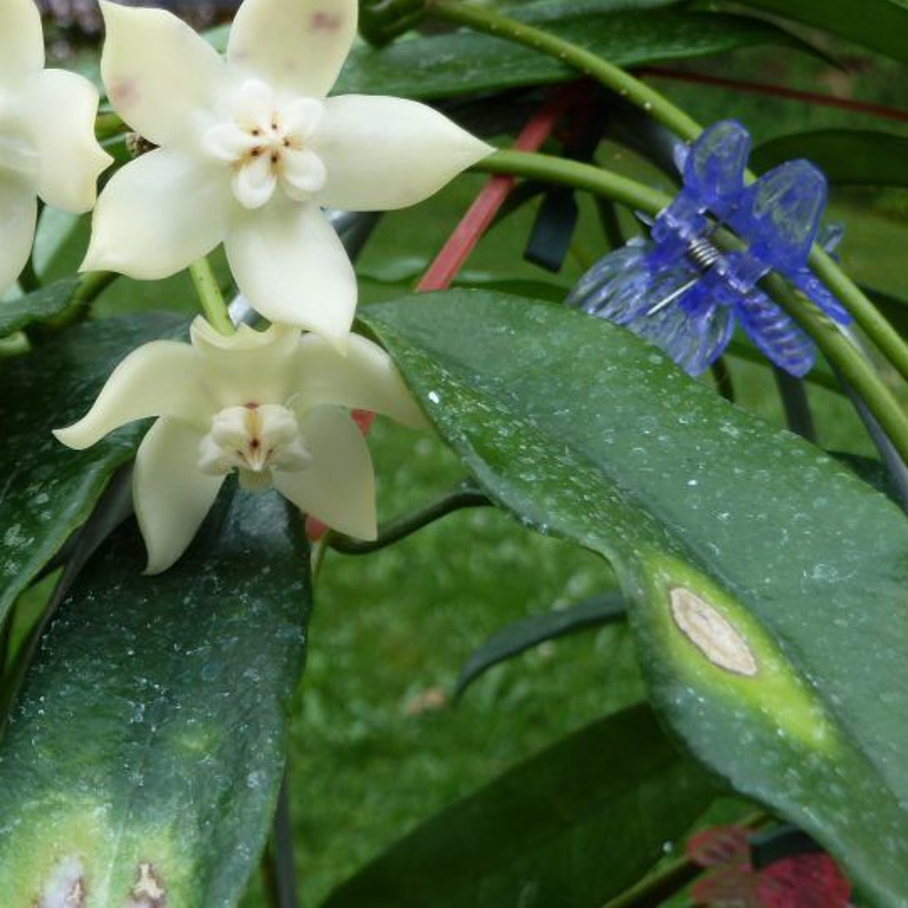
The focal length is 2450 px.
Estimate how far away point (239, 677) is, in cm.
41.0
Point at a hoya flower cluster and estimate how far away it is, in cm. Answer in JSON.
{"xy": [160, 210], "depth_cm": 40.3}
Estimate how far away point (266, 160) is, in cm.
40.3
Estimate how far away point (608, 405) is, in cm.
42.3
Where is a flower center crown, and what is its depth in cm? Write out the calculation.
Location: (269, 145)
Edge pixels: (240, 86), (296, 198)
Apparent size = sqrt((296 - 240)^2 + (198 - 86)^2) = 125 px
Actual size ≈ 2.1 cm
Depth = focal length * actual size / apparent size = 2450 * 2.1 / 125 = 41.2 cm
